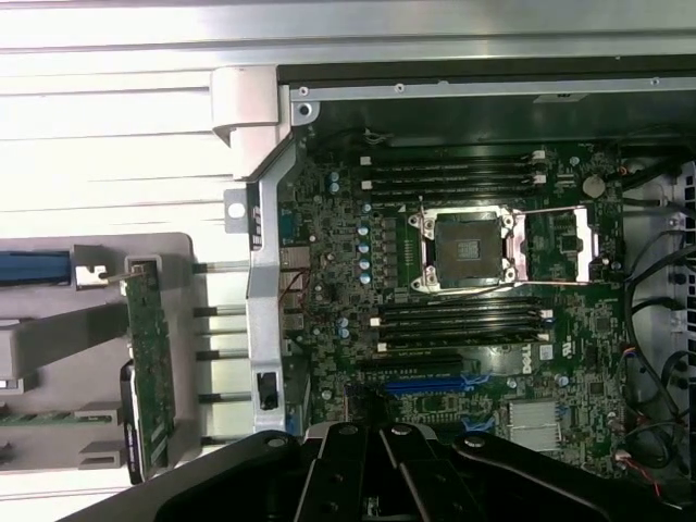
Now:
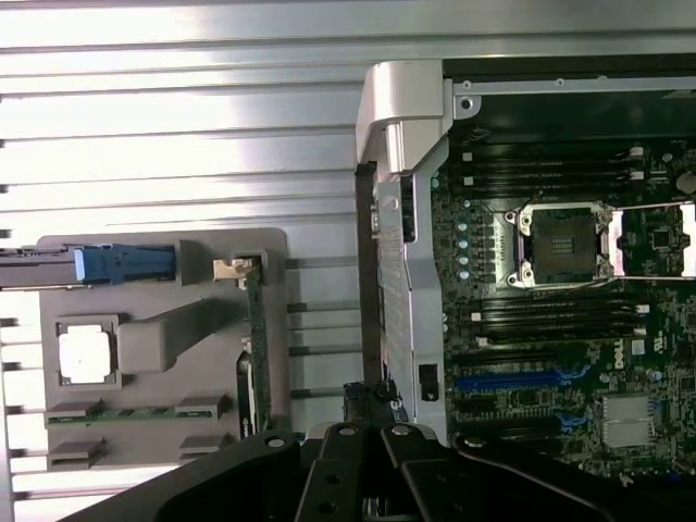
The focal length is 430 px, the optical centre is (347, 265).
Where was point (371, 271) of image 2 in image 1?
hidden
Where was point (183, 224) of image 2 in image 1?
[89, 228]
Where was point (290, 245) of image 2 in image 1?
[195, 249]
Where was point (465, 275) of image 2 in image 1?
[367, 280]
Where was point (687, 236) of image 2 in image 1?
[582, 241]
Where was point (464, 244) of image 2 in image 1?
[365, 248]
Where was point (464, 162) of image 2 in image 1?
[363, 166]
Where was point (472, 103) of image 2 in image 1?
[311, 109]
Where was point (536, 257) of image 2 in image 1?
[440, 261]
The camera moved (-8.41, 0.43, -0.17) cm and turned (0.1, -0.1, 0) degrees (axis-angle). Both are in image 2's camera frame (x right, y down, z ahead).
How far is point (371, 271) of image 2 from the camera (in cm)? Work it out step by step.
Match in image 1: hidden, so can't triangulate
Depth by eye ≈ 37.2 cm
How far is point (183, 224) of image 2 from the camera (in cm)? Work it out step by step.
Match in image 1: (89, 228)
Lens distortion: small
With the camera's turn undone = (89, 228) rotated by (-0.1, 0.1, 0) degrees = (90, 229)
Shift in x = 90 - 183 = -93 px
Pixels from centre = 90 - 347 = -257 px
Depth = (focal length × move right - pixels from centre × move ahead) / shift = (430 × (-8.41) - (-257) × (-0.17)) / (-93) = (-3616.3 - 43.69) / (-93) = -3659.99 / (-93) = 39.4 cm
